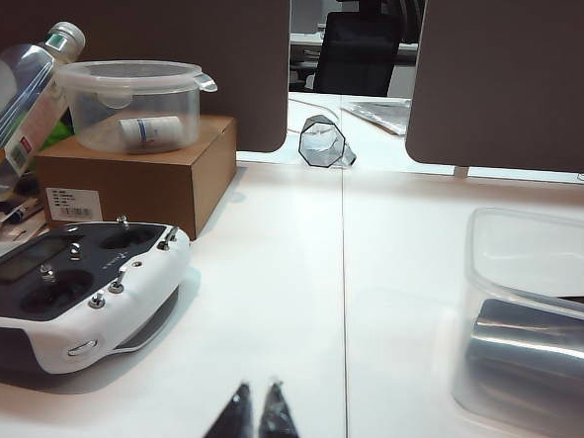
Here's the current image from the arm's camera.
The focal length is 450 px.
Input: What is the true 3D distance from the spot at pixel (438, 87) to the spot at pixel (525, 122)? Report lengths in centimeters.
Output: 14.5 centimeters
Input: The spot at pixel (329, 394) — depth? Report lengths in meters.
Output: 0.317 meters
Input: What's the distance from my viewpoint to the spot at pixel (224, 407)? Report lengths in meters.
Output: 0.304 meters
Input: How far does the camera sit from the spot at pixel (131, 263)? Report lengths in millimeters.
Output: 346 millimeters
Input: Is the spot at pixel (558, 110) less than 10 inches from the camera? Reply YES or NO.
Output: NO
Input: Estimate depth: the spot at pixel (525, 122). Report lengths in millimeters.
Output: 681 millimeters
